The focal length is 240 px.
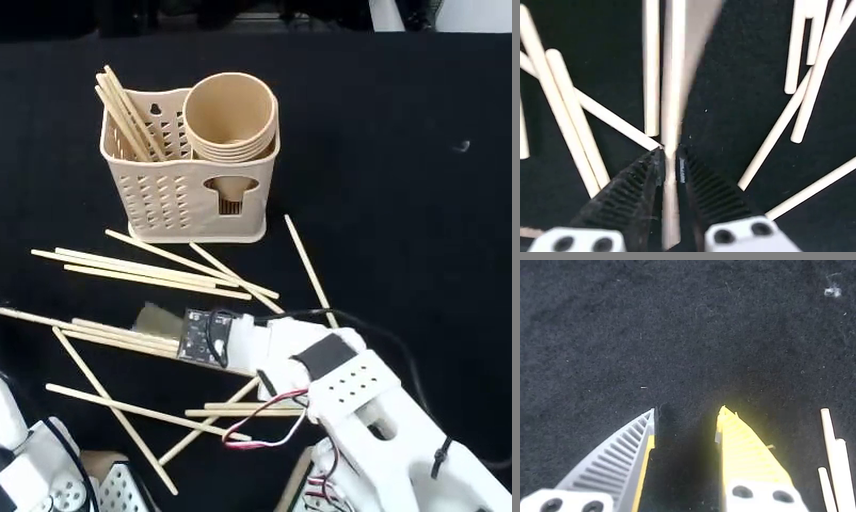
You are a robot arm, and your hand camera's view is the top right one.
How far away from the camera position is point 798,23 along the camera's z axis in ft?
0.39

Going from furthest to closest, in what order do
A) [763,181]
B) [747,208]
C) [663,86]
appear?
[763,181] → [663,86] → [747,208]

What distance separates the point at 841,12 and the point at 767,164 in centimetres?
9.0

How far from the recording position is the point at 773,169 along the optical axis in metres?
0.14

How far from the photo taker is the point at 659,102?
119mm

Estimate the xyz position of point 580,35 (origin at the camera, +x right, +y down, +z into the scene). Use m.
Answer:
(-0.045, -0.038, 0.104)

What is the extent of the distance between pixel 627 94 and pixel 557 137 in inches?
1.56

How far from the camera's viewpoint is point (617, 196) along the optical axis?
9.5cm

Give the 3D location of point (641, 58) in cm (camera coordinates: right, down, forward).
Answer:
(-2.0, -3.0, 11.1)

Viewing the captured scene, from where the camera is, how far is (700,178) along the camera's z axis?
0.352 feet

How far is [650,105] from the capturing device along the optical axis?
11.8cm

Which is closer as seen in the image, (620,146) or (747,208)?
(747,208)

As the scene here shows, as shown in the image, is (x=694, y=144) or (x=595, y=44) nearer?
(x=595, y=44)

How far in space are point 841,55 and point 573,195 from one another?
16.2 cm

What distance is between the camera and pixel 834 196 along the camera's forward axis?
160 mm

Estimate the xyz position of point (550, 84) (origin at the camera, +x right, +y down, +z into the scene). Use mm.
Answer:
(-60, -17, 107)

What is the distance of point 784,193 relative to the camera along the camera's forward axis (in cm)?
15.1

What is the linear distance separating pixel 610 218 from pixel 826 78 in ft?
0.42

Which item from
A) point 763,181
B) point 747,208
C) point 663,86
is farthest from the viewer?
point 763,181

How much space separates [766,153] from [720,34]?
0.07 m

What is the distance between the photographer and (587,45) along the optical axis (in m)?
0.11

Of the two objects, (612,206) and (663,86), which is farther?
(663,86)

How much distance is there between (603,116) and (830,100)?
4.90 inches
